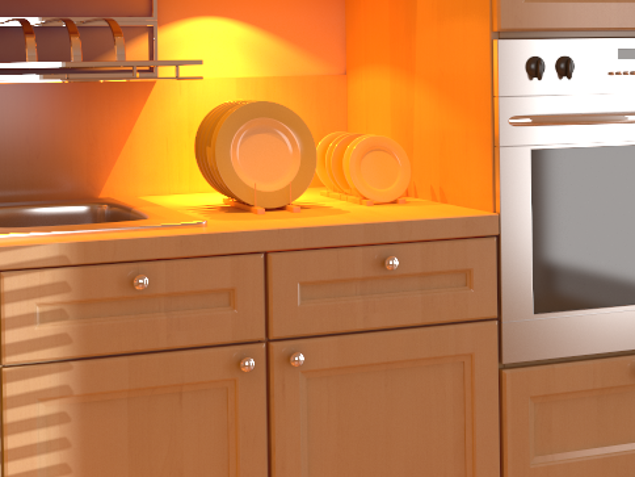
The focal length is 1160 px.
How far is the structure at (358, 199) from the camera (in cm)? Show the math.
Edge pixels: (323, 195), (402, 201)
True span ≈ 16.1 cm
Apparent span = √((402 - 323)² + (201 - 195)²) = 79 px
Distance from the camera = focal length · true span / apparent span = 1160 · 16.1 / 79 = 236.4 cm
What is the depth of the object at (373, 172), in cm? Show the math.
Edge pixels: (376, 134), (376, 203)
True span ≈ 13.3 cm
Apparent span = 203 - 134 = 69 px
Distance from the camera = focal length · true span / apparent span = 1160 · 13.3 / 69 = 223.6 cm
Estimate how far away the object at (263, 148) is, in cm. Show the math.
Edge pixels: (263, 101), (263, 208)
True span ≈ 20.1 cm
Apparent span = 208 - 101 = 107 px
Distance from the camera = focal length · true span / apparent span = 1160 · 20.1 / 107 = 217.9 cm
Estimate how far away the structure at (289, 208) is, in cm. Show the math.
Edge pixels: (221, 204), (301, 210)
True span ≈ 15.6 cm
Apparent span = √((301 - 221)² + (210 - 204)²) = 80 px
Distance from the camera = focal length · true span / apparent span = 1160 · 15.6 / 80 = 226.2 cm
